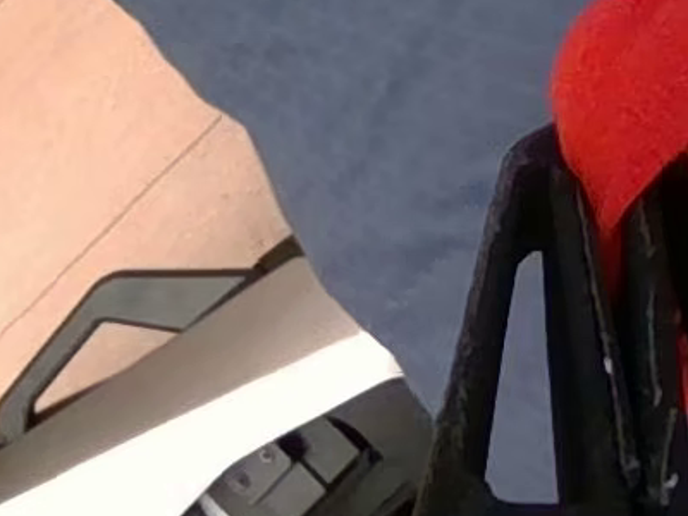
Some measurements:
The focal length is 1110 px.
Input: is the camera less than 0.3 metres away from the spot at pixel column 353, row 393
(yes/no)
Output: no
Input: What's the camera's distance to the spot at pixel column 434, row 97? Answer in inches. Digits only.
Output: 8.4
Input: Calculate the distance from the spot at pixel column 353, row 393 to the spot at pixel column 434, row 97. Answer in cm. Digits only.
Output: 39.0
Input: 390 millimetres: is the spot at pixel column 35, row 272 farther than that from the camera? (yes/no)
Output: yes
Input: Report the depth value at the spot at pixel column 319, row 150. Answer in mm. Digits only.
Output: 233
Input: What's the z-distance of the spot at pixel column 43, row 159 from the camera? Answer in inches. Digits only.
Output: 35.8
